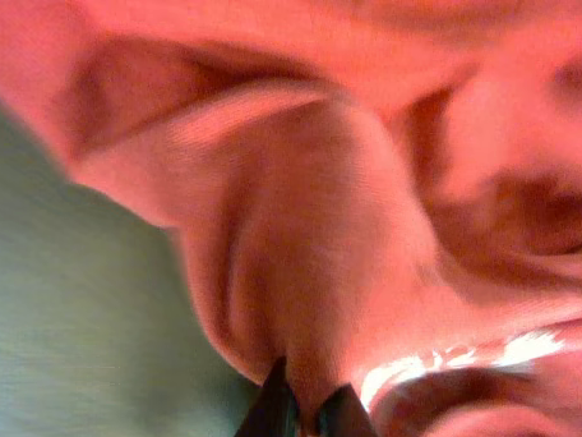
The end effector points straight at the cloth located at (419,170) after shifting 4 cm to the right and 3 cm up.
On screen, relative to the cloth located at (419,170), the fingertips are lower.
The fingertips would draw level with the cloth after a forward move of 6 cm.
